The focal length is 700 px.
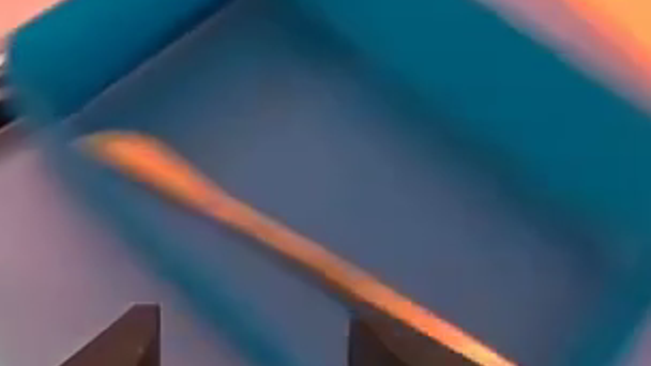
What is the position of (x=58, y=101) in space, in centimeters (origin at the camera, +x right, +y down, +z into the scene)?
(-12.5, -3.9, 31.3)

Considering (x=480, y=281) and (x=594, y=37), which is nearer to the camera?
(x=480, y=281)

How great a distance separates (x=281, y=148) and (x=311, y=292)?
76 mm

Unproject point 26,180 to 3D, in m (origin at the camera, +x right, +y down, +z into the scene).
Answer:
(-0.140, -0.001, 0.309)

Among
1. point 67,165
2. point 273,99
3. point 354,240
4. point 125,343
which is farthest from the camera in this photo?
point 273,99

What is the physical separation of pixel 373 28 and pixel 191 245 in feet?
0.492

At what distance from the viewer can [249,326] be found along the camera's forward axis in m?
0.286

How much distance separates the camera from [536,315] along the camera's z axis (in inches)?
12.81

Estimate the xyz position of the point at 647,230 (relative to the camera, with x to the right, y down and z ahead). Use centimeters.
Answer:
(14.0, 2.1, 33.6)

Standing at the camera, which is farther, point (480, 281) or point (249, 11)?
point (249, 11)

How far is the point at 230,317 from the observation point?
0.945 ft

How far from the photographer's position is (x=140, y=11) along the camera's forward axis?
325 mm

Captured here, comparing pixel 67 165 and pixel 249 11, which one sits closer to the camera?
pixel 67 165

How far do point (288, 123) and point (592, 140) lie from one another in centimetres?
13.7

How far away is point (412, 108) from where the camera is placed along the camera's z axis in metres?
0.372

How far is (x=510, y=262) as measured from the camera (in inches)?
13.25

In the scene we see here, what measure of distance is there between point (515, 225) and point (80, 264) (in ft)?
0.666

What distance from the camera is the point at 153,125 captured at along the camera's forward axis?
336 mm

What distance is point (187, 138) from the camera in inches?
13.23

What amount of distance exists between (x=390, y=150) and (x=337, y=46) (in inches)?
2.73

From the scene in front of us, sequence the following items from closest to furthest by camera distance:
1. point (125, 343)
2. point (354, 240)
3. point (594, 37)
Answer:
point (125, 343) < point (354, 240) < point (594, 37)

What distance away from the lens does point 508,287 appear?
0.330m

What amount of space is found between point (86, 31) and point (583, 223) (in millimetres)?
249
